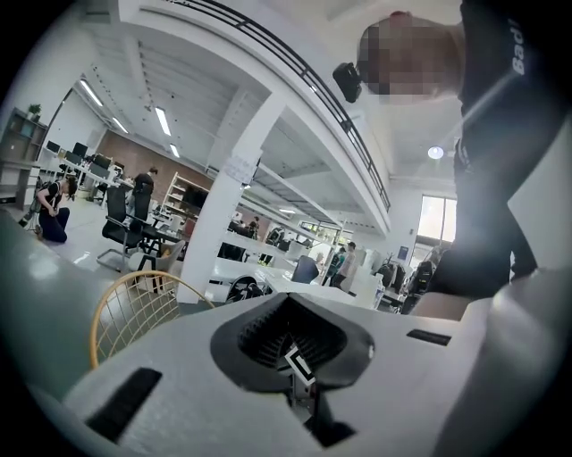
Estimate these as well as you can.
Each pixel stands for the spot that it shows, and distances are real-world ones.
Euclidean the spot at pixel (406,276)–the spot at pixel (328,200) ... 3.505 meters
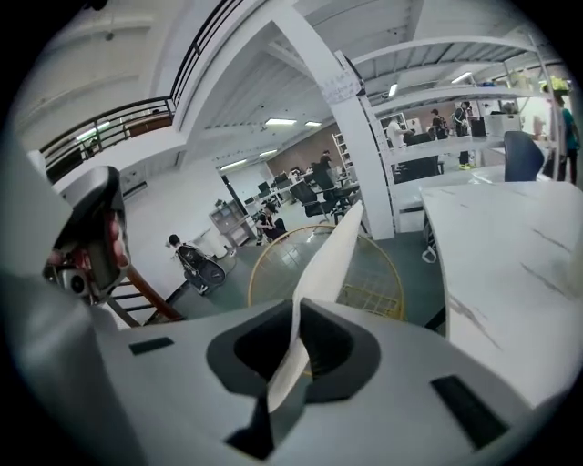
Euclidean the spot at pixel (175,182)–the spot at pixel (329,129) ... 5.742 meters
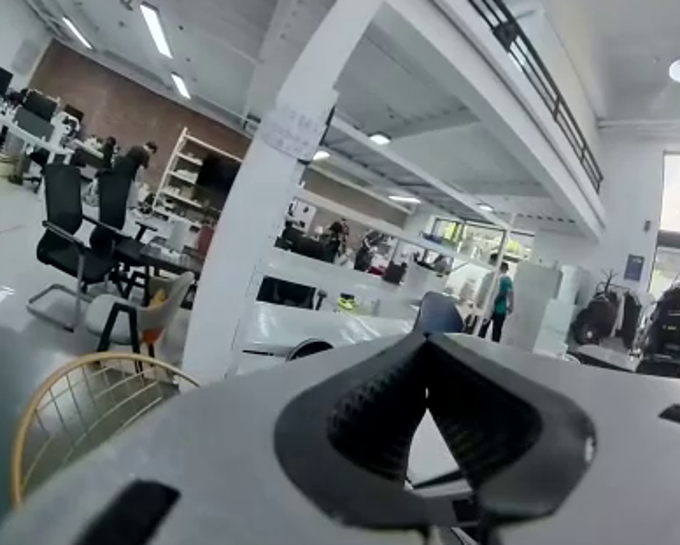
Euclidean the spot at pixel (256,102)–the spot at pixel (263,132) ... 3.962 meters
